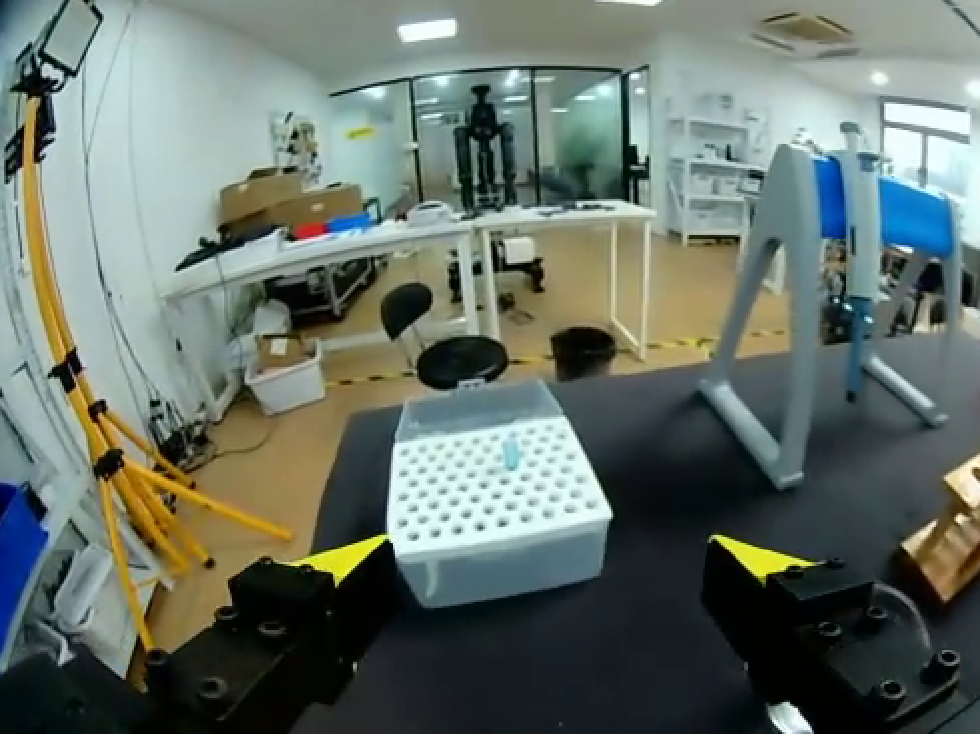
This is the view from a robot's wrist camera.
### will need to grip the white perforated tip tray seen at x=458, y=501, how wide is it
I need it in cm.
Maybe 12.9 centimetres.

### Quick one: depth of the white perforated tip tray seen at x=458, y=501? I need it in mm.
Maybe 246 millimetres.

